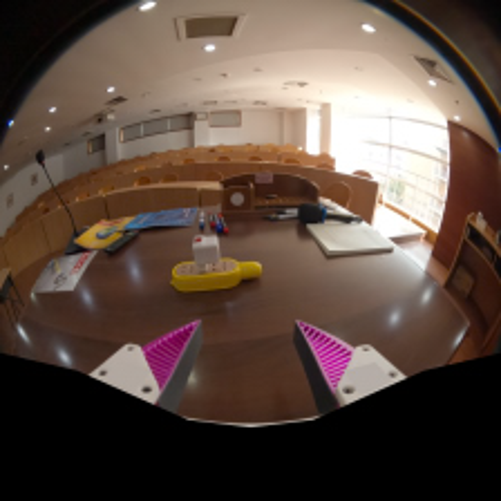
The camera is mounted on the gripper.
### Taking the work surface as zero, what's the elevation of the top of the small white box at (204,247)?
around 0.099 metres

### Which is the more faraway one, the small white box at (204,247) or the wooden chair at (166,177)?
the wooden chair

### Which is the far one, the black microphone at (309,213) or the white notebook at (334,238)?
the black microphone

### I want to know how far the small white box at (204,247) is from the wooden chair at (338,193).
around 2.130 metres

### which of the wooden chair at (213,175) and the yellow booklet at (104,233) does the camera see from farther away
the wooden chair

